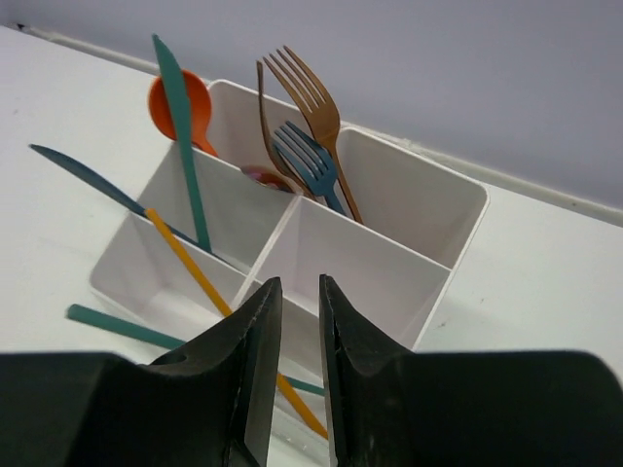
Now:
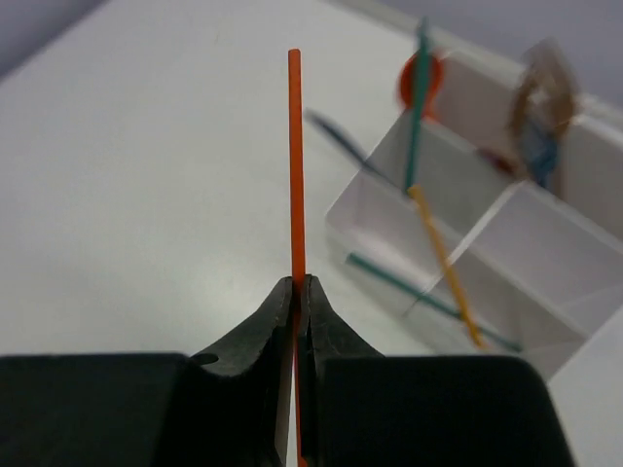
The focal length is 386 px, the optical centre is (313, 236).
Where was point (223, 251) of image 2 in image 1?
out of view
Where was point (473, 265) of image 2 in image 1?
hidden
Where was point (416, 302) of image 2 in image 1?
hidden
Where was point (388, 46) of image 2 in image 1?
hidden
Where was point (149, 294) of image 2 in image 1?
out of view
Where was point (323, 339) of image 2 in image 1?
on the gripper
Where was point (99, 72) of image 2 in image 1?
out of view
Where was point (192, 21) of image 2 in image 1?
out of view
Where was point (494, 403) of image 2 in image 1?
on the gripper
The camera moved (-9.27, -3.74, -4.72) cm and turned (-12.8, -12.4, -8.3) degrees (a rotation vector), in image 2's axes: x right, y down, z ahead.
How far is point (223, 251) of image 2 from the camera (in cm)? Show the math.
In image 1: out of view, so can't triangulate
Estimated depth ≈ 37.9 cm
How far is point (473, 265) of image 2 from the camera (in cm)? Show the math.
In image 1: hidden, so can't triangulate
Estimated depth ≈ 26.8 cm
